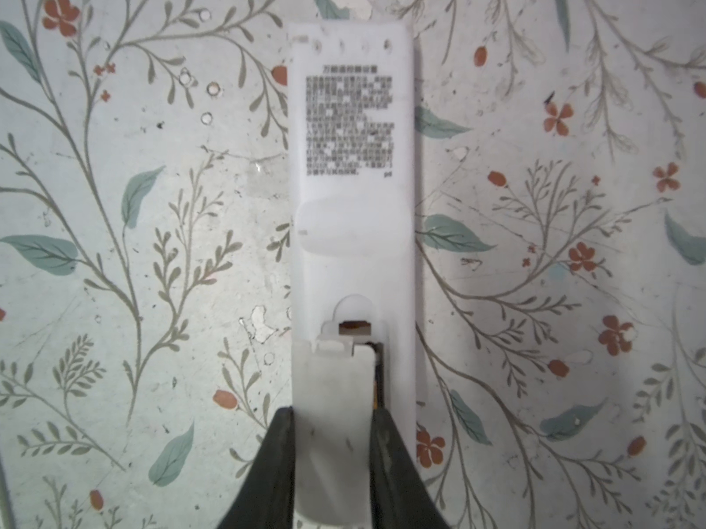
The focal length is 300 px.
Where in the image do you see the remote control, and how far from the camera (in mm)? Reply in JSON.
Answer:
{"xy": [353, 256], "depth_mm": 108}

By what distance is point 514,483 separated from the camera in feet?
0.457

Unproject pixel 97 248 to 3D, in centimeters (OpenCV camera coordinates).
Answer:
(-11.0, -0.6, 12.0)

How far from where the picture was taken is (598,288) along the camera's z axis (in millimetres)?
138

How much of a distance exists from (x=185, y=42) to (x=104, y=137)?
0.051 meters

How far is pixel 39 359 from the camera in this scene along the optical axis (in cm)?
12.0

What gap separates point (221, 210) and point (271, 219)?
2.2 cm

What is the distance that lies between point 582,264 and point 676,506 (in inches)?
4.43

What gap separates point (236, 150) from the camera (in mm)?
123

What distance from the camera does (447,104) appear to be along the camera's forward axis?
0.129m

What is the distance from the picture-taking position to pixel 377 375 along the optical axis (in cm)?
11.0

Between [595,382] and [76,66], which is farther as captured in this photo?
[595,382]

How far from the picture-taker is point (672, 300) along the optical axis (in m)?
0.141

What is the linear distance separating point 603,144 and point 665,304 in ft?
0.237

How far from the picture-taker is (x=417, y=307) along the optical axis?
0.433 feet

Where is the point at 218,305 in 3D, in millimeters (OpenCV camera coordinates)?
(-59, 17, 125)
